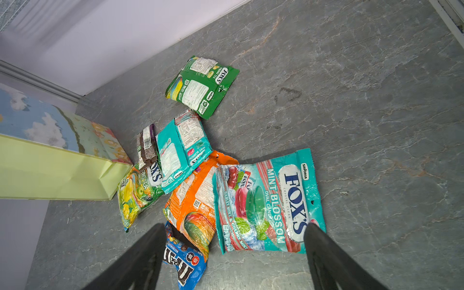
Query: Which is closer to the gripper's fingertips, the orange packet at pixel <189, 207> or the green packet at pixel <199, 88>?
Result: the orange packet
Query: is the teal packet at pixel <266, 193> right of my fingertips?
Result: yes
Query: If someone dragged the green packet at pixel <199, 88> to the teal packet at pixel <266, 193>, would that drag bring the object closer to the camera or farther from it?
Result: closer
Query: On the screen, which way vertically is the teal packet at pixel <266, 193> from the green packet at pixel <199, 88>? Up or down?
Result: down
